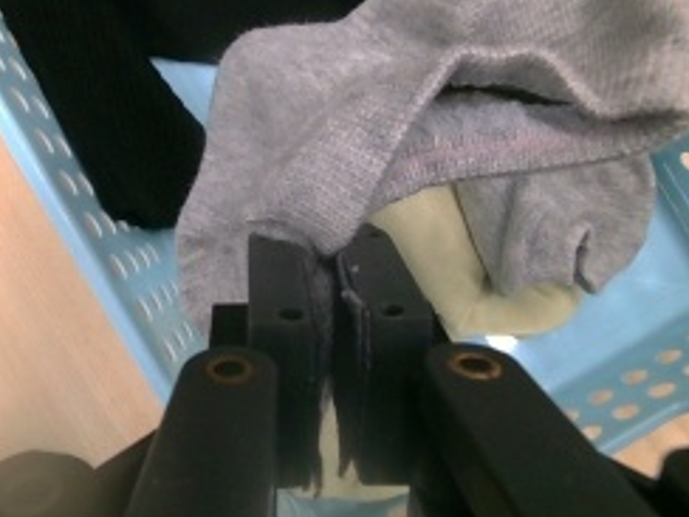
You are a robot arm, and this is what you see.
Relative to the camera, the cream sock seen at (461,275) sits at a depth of 24 cm.
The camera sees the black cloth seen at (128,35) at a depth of 23 cm.
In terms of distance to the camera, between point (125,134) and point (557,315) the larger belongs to point (557,315).
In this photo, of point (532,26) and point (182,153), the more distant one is point (182,153).
